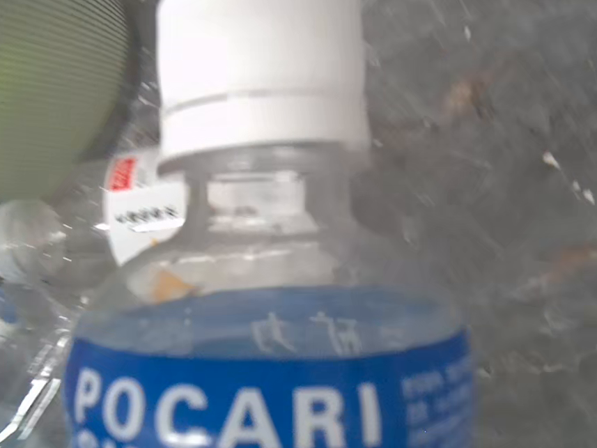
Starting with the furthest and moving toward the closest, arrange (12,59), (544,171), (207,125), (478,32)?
(478,32)
(544,171)
(12,59)
(207,125)

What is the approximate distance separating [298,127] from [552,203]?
213 millimetres

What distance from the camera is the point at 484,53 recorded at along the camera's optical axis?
0.285 metres

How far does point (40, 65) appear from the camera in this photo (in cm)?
24.0

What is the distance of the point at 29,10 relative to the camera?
227mm

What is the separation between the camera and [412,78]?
0.287 m

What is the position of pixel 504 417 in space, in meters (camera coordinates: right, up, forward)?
(0.093, -0.083, 0.208)

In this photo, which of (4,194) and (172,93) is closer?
(172,93)

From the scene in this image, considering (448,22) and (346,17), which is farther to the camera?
(448,22)

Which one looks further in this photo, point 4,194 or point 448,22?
point 448,22

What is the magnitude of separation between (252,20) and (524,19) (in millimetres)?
265

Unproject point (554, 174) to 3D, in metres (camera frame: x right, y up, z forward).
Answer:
(0.127, 0.021, 0.250)

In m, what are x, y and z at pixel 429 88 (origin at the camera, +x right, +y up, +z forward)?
(0.072, 0.068, 0.282)

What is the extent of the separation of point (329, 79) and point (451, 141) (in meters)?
0.208

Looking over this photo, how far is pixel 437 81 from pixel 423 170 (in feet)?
0.172

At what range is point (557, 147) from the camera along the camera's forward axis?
0.837ft

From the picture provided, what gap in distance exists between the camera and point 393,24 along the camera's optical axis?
0.304 m

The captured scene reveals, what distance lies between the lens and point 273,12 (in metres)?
0.072

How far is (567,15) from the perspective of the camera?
285 mm

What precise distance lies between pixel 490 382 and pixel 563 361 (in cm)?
3.3

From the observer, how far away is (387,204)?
258 millimetres

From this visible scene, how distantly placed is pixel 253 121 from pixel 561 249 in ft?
0.695

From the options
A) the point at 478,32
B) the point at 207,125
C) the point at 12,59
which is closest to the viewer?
the point at 207,125
